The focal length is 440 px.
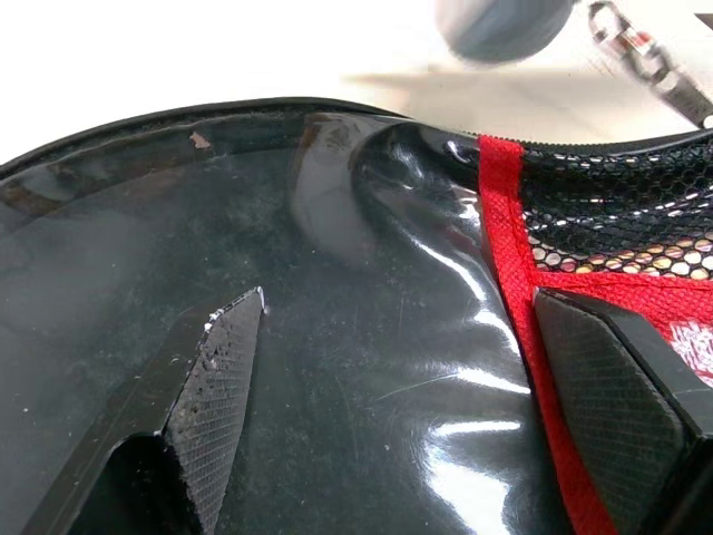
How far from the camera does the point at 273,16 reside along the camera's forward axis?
0.23m

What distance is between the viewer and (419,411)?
97 mm

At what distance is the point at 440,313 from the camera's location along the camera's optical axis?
10.7cm

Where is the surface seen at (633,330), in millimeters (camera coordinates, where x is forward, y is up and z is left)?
(72, -10, -46)

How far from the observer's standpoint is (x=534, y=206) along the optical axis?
118 millimetres

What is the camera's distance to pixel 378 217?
0.396 ft

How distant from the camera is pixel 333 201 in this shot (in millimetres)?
125

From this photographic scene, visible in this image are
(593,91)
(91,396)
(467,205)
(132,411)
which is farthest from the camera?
(593,91)

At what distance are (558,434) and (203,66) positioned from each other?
199 mm

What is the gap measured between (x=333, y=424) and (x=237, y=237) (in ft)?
0.19

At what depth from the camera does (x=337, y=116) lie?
137 mm

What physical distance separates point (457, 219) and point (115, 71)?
171 millimetres

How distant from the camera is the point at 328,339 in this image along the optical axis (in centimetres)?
10.6

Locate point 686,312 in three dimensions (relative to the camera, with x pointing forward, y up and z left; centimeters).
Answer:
(10.2, -1.0, -7.8)

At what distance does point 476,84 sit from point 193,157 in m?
0.12

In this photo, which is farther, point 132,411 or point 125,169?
point 125,169

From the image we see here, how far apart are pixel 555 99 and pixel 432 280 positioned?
4.77 inches

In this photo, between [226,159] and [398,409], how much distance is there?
92 millimetres

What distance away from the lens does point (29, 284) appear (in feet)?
0.37

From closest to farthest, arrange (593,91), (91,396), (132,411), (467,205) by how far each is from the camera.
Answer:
(132,411) → (91,396) → (467,205) → (593,91)

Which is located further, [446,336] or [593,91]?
[593,91]

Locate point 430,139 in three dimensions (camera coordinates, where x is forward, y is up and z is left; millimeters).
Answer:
(123, 36, -21)
